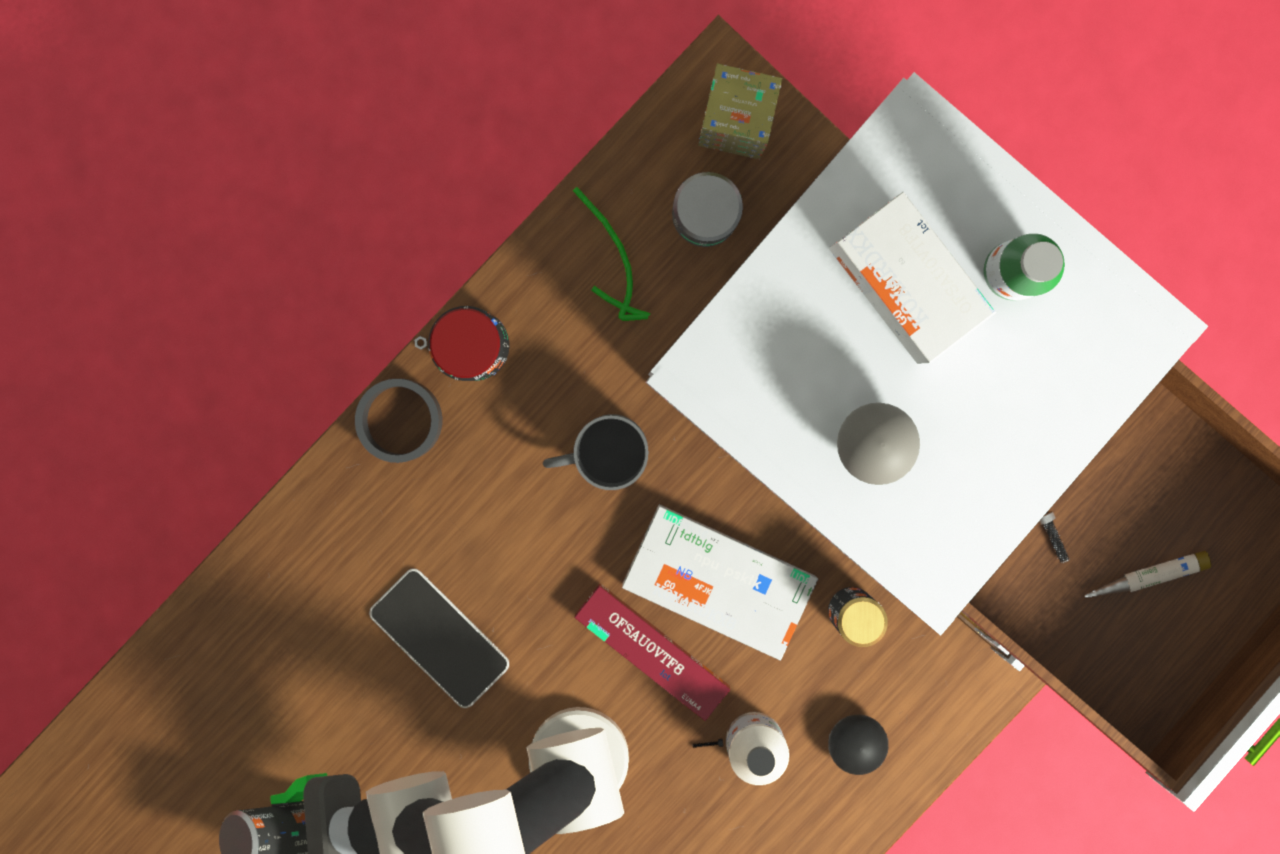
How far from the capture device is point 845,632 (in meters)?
2.428

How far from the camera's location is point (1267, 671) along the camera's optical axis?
1935 mm

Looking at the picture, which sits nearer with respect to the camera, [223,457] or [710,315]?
[710,315]

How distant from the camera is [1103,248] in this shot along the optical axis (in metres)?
1.872

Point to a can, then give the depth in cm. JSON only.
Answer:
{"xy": [857, 617], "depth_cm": 242.8}

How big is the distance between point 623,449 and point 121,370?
3.103ft

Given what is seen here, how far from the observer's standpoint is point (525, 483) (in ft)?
8.398

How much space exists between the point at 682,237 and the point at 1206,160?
983 mm

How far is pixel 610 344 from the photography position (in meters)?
2.557

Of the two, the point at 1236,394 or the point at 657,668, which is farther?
the point at 1236,394

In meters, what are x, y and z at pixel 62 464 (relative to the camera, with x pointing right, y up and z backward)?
(-0.804, -0.052, -3.181)

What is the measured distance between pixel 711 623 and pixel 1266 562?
68.4 centimetres

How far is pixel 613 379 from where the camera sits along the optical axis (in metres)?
2.557

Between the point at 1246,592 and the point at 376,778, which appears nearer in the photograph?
the point at 1246,592

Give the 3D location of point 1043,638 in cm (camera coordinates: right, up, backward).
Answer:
(36.1, -18.9, -204.2)

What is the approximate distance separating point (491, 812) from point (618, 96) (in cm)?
134.2

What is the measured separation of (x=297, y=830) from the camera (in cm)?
246.6

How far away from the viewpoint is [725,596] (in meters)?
2.517
